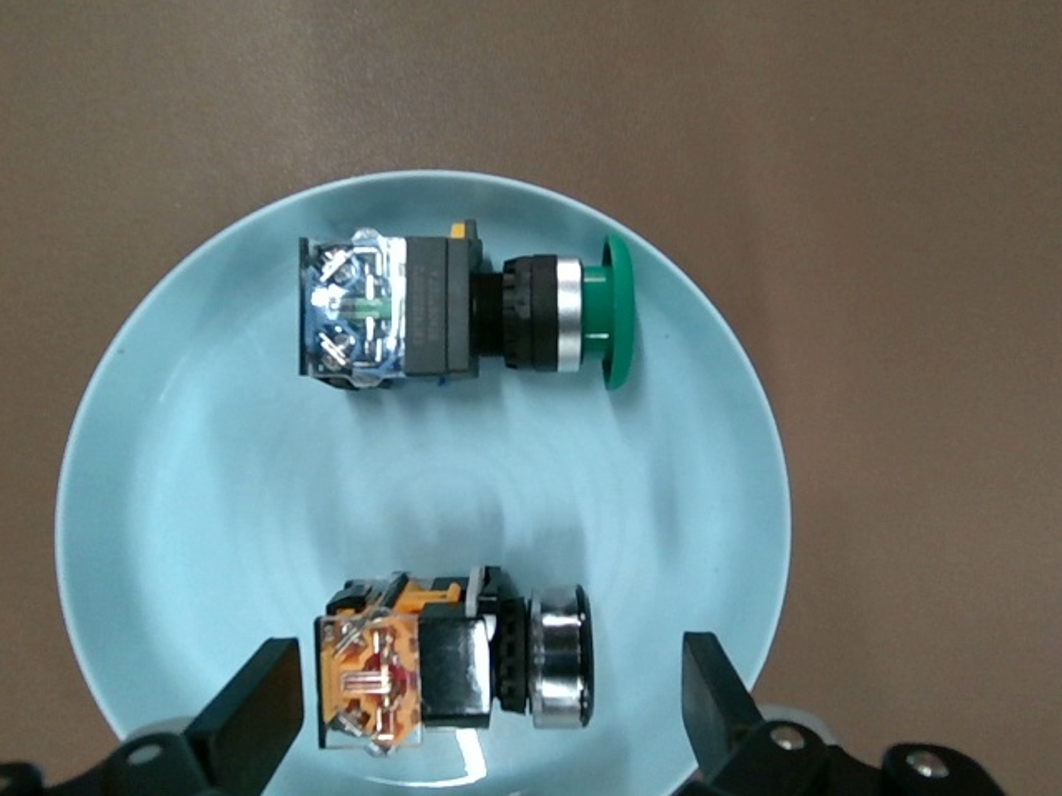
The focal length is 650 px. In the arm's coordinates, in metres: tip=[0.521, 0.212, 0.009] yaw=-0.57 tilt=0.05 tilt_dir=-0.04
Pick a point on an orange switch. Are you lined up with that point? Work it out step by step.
Orange switch: pixel (438, 674)
Spot straight below the gripper: (495, 648)
Error right in the picture ~ -0.013 m
Error up in the picture ~ 0.000 m
Picture right, in the arm's axes = (cos(yaw), sin(yaw)) = (cos(-0.57), sin(-0.57)) = (0.842, -0.540)
Picture up, in the arm's axes = (-sin(yaw), cos(yaw)) = (0.540, 0.842)
Move = error right * picture right + error up * picture up = -0.013 * (0.842, -0.540) + 0.000 * (0.540, 0.842) = (-0.011, 0.007) m
Goal = tip + move = (0.521, 0.212) + (-0.011, 0.007) = (0.510, 0.219) m
Length of the move = sqrt((-0.011)**2 + 0.007**2) = 0.013 m
Lined up (within 0.02 m)? 0.013 < 0.02, so yes
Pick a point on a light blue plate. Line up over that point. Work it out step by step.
Light blue plate: pixel (201, 496)
Spot straight below the gripper: (495, 648)
Error right in the picture ~ -0.079 m
Error up in the picture ~ 0.038 m
Picture right, in the arm's axes = (cos(yaw), sin(yaw)) = (cos(-0.57), sin(-0.57)) = (0.842, -0.540)
Picture up, in the arm's axes = (-sin(yaw), cos(yaw)) = (0.540, 0.842)
Move = error right * picture right + error up * picture up = -0.079 * (0.842, -0.540) + 0.038 * (0.540, 0.842) = (-0.046, 0.075) m
Goal = tip + move = (0.521, 0.212) + (-0.046, 0.075) = (0.475, 0.287) m
Length of the move = sqrt((-0.046)**2 + 0.075**2) = 0.088 m
Lined up before the move (within 0.02 m)? 0.088 >= 0.02, so no
